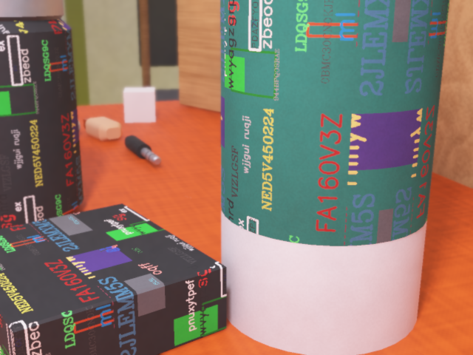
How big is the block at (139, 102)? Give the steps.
True size: about 3.3 cm
Edges: (139, 87), (140, 122)
Apparent size = sqrt((140 - 139)^2 + (122 - 87)^2) = 35 px
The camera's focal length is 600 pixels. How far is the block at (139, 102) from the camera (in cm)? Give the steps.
Distance = focal length * true size / apparent size = 600 * 3.3 / 35 = 56.6 cm
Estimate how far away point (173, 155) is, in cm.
45.4
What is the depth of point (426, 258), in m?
0.28
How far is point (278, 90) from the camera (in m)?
0.18
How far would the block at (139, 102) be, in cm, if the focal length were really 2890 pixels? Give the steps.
Distance = focal length * true size / apparent size = 2890 * 3.3 / 35 = 272.5 cm
